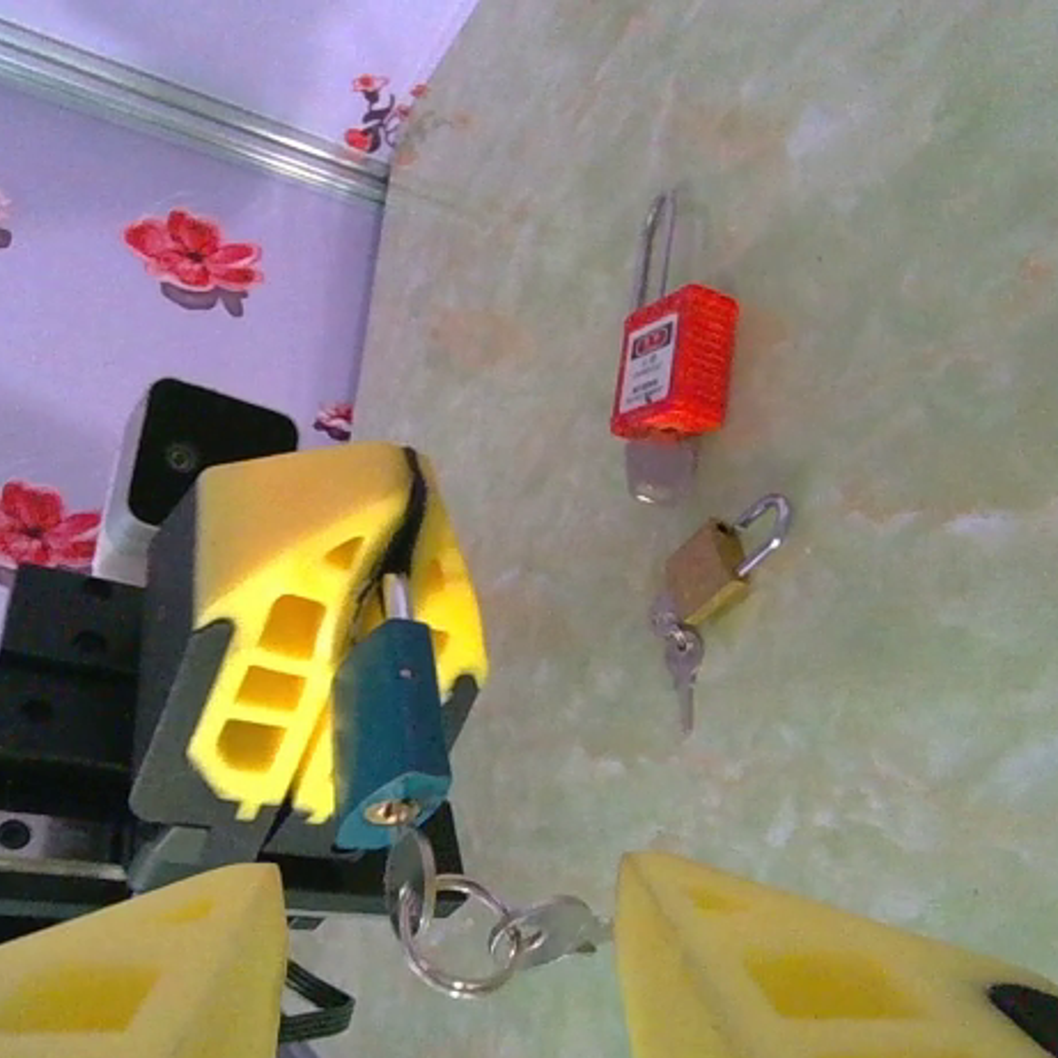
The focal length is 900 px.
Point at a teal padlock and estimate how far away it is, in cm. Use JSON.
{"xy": [393, 737], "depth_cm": 12.0}
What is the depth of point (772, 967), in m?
0.070
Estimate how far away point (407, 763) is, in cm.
11.7
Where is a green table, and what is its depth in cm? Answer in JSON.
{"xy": [935, 758], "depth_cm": 20.4}
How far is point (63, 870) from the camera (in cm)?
16.2
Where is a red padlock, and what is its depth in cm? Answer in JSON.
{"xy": [675, 368], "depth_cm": 29.2}
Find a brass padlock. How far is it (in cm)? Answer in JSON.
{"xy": [712, 570], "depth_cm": 27.2}
